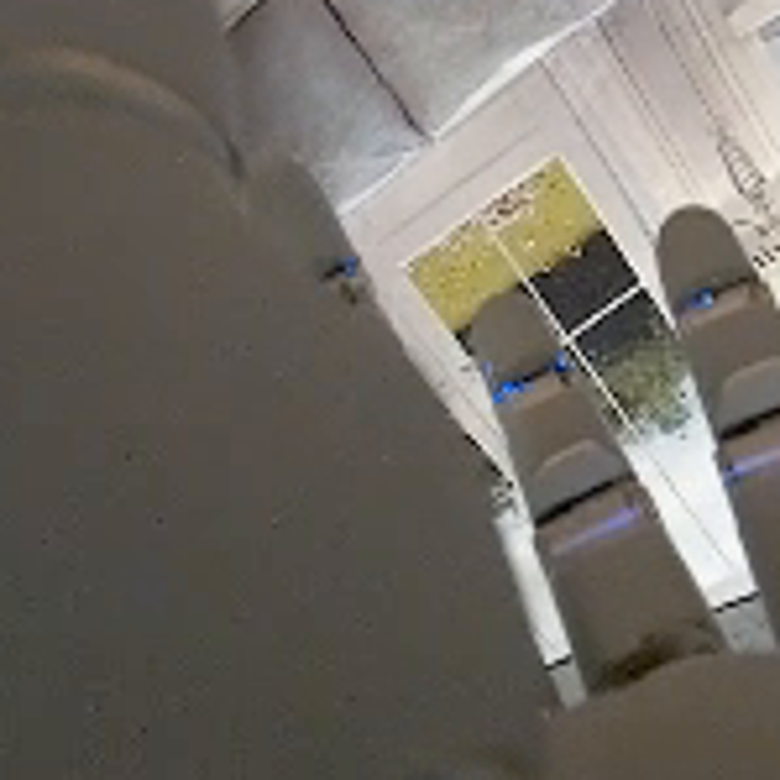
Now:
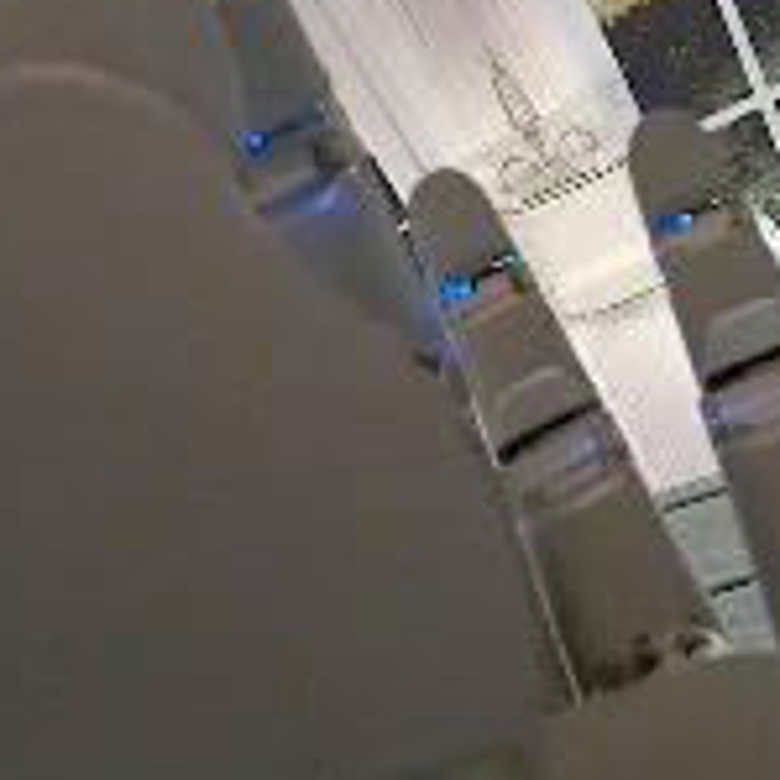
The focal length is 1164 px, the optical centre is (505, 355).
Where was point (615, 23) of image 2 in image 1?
out of view
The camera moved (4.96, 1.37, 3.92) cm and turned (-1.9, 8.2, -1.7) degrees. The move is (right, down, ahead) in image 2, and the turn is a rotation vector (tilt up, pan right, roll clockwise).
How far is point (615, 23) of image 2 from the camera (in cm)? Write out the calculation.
Match in image 1: out of view, so can't triangulate
Depth by eye: about 82.5 cm
